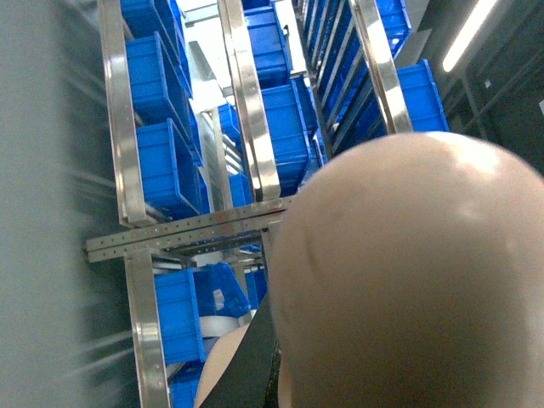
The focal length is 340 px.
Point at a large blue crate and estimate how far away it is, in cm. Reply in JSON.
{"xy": [176, 295], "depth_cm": 132.9}
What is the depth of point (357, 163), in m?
0.063
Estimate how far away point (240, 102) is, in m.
1.381
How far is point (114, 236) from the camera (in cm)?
149.4
